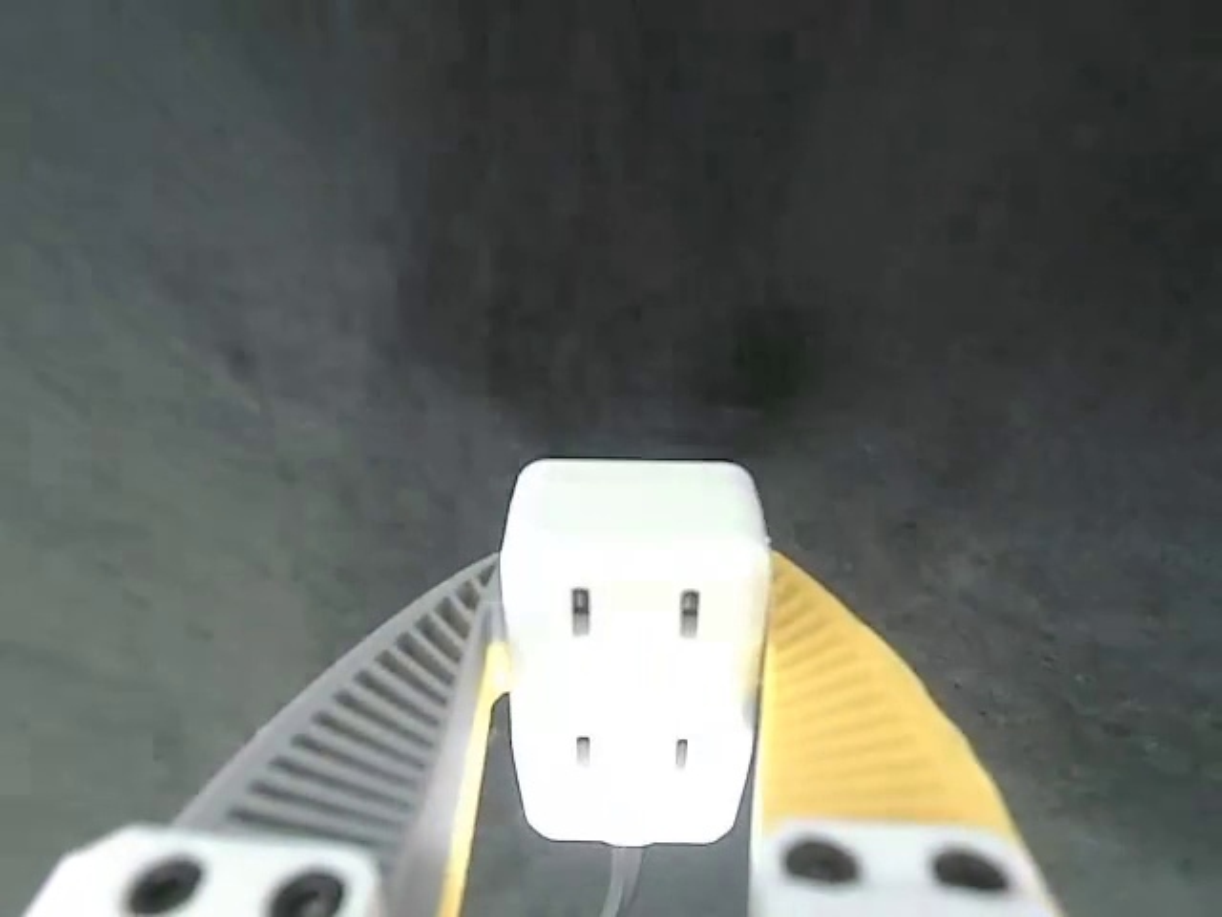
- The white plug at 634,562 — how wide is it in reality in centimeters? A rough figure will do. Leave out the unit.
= 3
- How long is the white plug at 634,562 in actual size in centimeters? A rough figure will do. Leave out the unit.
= 6
